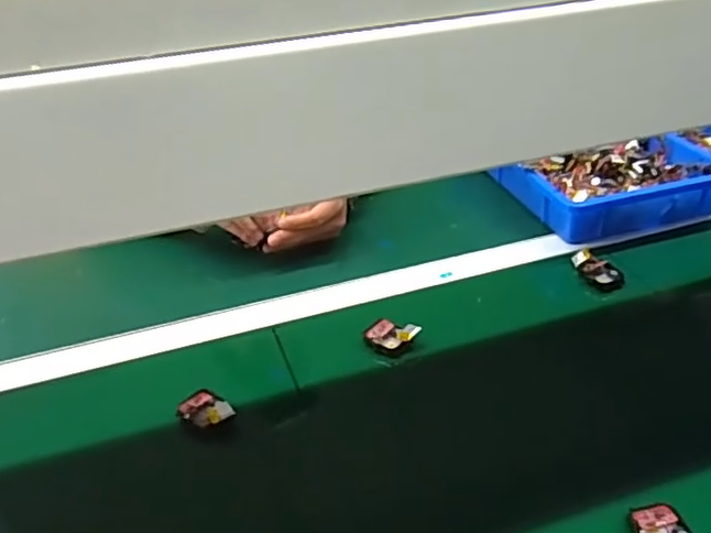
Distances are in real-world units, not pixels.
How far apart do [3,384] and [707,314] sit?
149.3 cm

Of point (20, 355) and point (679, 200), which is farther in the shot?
point (679, 200)

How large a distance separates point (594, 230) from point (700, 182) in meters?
0.157

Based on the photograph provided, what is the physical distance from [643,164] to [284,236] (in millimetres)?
508

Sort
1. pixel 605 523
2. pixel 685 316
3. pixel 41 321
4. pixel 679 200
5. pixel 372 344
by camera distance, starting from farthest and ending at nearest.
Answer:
1. pixel 685 316
2. pixel 679 200
3. pixel 41 321
4. pixel 372 344
5. pixel 605 523

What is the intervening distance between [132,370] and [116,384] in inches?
1.03

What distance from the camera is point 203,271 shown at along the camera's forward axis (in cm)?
78.6

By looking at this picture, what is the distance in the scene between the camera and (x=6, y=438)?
66.2cm

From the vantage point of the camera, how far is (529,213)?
832 millimetres

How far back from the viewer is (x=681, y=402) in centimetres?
155.2

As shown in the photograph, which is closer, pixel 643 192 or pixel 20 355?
pixel 20 355

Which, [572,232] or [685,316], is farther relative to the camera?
[685,316]

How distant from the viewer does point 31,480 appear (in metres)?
0.792

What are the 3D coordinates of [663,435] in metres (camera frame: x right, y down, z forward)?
(0.725, 0.398, 1.521)

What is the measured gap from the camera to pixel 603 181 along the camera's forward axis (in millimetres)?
872

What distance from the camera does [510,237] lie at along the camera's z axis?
824mm

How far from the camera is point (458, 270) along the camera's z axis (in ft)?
2.458

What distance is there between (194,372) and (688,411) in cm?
125.3

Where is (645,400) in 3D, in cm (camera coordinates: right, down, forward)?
(69.6, 32.1, 154.9)

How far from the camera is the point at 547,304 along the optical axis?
71.7cm

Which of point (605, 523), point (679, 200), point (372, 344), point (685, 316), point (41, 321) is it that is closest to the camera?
point (605, 523)

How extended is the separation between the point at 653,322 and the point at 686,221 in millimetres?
818

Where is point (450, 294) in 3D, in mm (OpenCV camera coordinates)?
(107, 32, 725)
